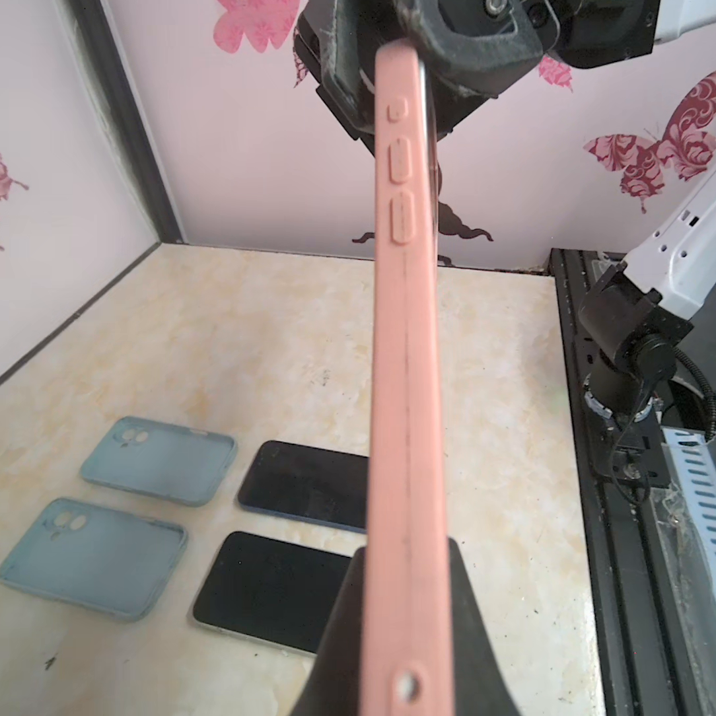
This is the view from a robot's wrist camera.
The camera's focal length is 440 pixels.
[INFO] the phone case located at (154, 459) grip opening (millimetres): 77
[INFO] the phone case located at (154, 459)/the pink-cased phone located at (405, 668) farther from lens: phone case
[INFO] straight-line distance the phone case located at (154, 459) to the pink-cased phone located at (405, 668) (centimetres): 50.0
